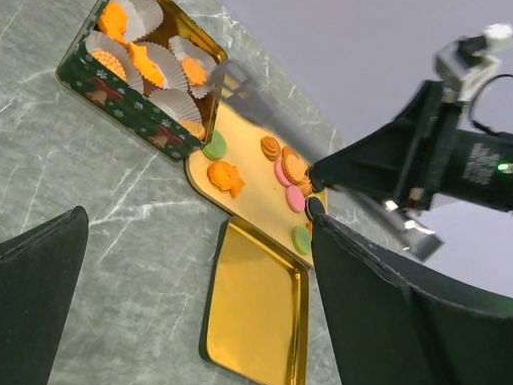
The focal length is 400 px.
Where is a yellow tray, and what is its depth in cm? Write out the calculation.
Pixel: (257, 317)
Edge pixels: (249, 379), (274, 242)
Apparent size = √((274 − 249)² + (379 − 242)²) = 139 px
True size ≈ 17.7 cm
Depth = focal length × true size / apparent size = 400 × 17.7 / 139 = 50.9 cm
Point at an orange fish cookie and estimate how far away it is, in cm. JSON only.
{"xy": [225, 177], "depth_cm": 50.5}
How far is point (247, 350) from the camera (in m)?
0.454
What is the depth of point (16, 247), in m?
0.104
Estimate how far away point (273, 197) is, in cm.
59.5
